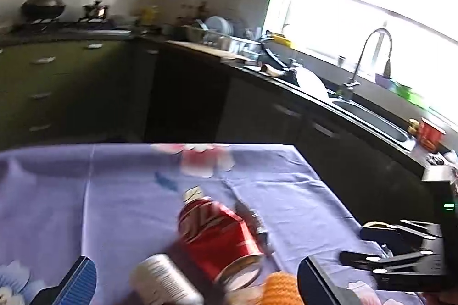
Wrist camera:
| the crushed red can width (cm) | 7.1 |
